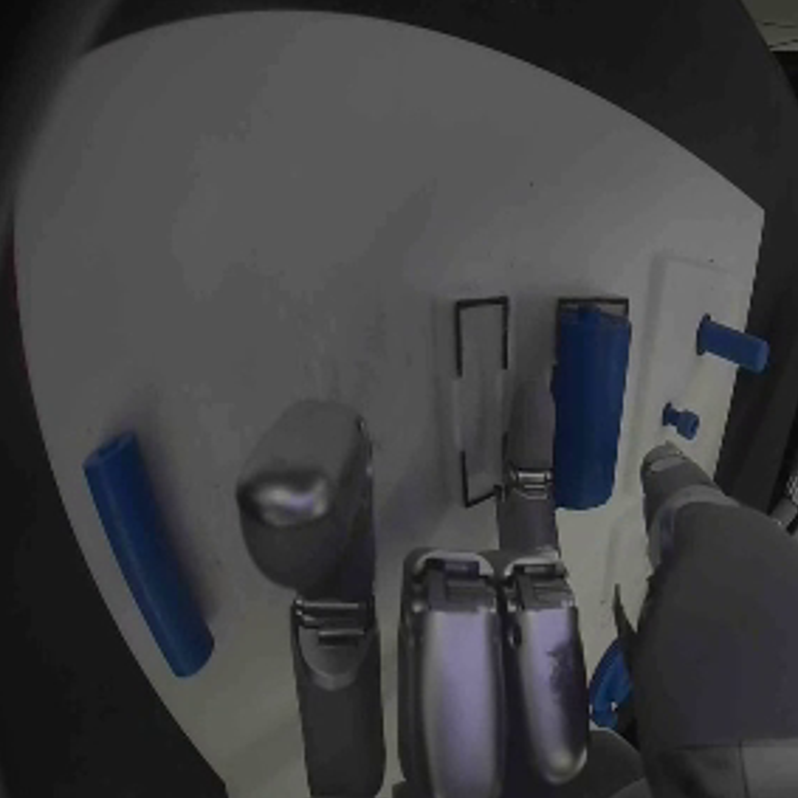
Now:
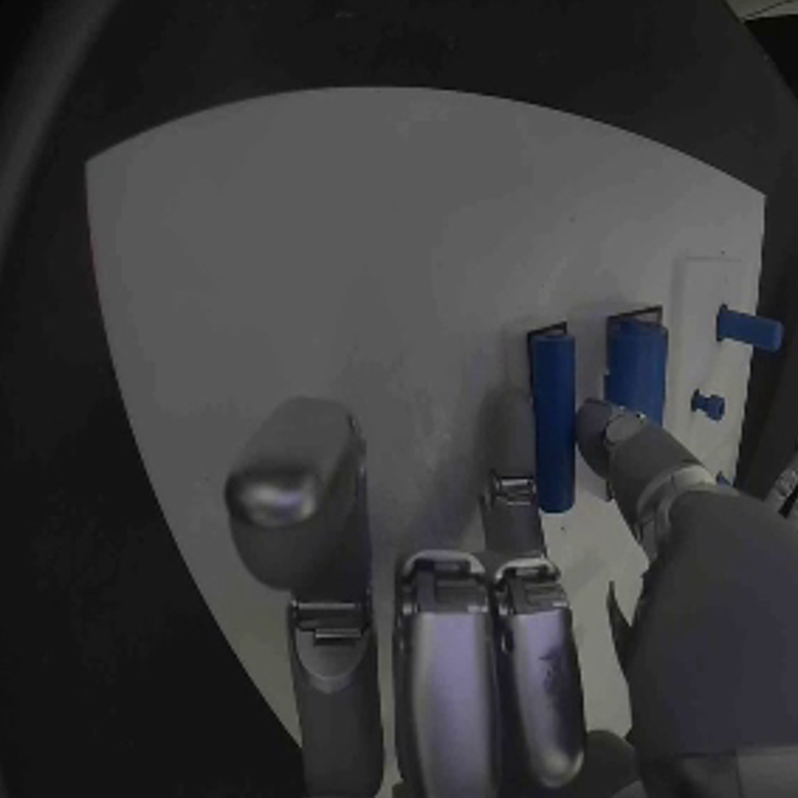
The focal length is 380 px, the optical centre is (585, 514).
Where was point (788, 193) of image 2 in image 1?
[788, 223]
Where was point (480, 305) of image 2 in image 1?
[411, 267]
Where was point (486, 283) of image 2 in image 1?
[420, 242]
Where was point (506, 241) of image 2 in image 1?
[450, 197]
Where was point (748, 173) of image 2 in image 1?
[748, 182]
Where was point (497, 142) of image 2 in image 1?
[453, 84]
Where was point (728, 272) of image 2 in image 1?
[715, 281]
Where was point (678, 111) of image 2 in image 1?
[677, 97]
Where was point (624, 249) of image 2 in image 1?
[597, 232]
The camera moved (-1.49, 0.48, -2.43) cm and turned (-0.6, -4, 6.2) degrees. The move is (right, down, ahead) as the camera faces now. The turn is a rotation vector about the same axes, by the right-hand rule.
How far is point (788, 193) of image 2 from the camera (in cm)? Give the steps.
Match in image 1: (788, 223)
Lens distortion: too large to triangulate
Depth: about 34.5 cm
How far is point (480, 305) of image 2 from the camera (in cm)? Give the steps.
Match in image 1: (411, 267)
Lens distortion: too large to triangulate
Depth: about 13.0 cm
